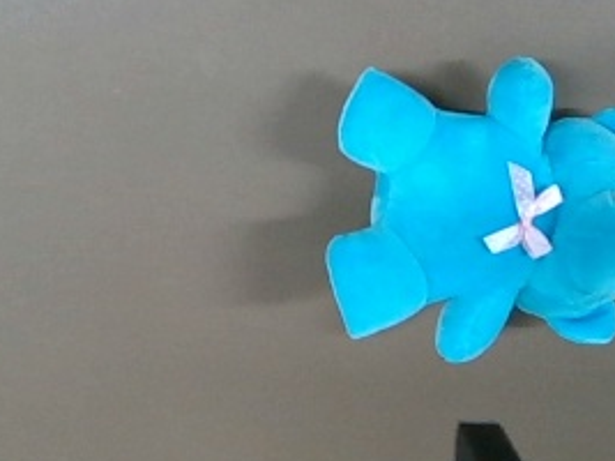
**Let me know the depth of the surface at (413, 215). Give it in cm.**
49.1

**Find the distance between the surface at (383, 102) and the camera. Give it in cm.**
50.6

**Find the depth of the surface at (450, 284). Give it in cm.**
50.8

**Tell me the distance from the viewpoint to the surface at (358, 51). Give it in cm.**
53.5

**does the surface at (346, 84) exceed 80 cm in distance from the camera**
Nope

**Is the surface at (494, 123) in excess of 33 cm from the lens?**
Yep

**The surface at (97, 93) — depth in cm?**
53.6

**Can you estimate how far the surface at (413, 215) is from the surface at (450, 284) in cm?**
4.7

